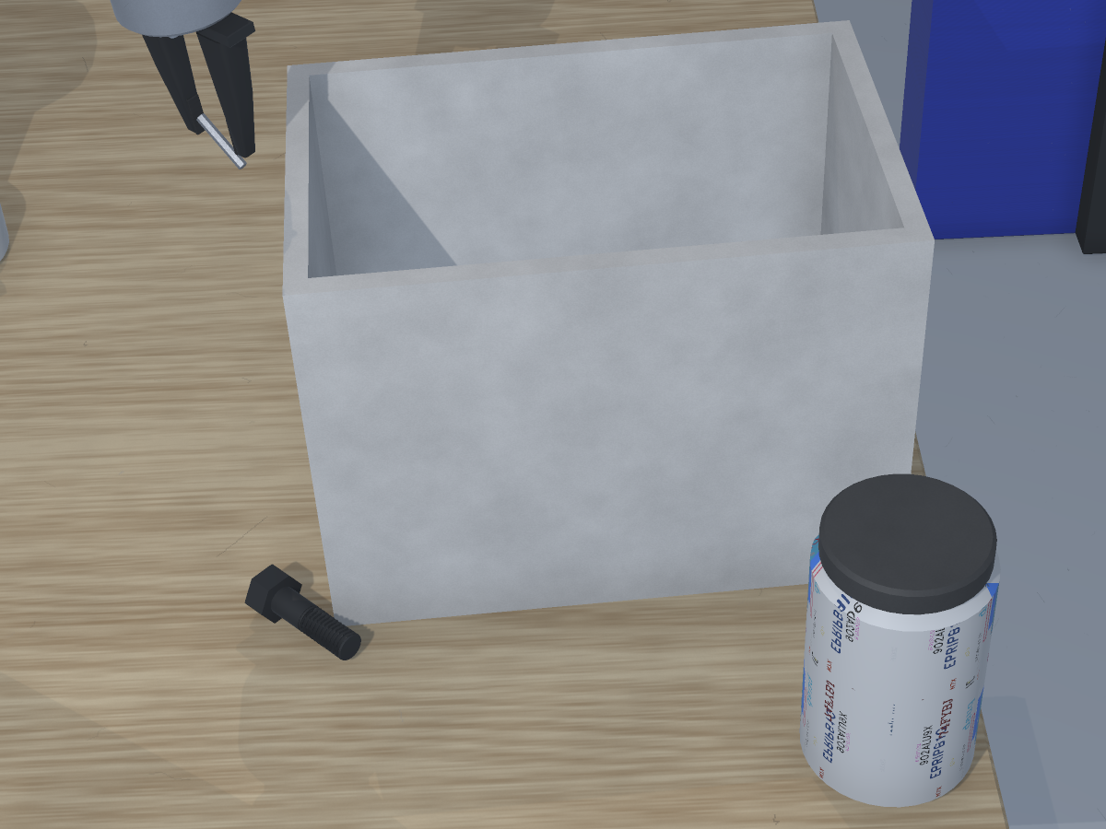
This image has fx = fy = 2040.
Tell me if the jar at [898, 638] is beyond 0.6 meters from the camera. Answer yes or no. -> yes
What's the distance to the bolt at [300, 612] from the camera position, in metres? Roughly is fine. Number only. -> 1.06
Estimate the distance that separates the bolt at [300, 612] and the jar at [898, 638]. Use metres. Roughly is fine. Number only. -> 0.33
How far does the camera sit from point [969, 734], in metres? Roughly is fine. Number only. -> 0.95
